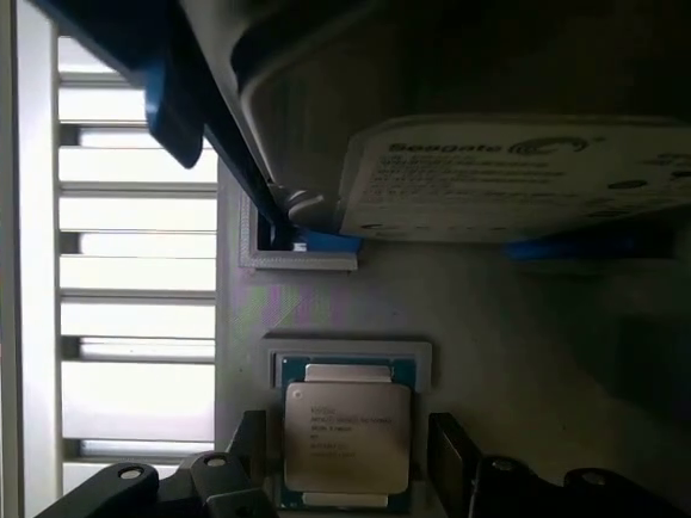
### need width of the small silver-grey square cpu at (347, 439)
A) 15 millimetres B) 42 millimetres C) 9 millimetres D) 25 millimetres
B)

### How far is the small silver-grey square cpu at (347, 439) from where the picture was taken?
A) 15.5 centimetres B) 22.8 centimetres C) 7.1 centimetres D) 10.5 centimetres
A)

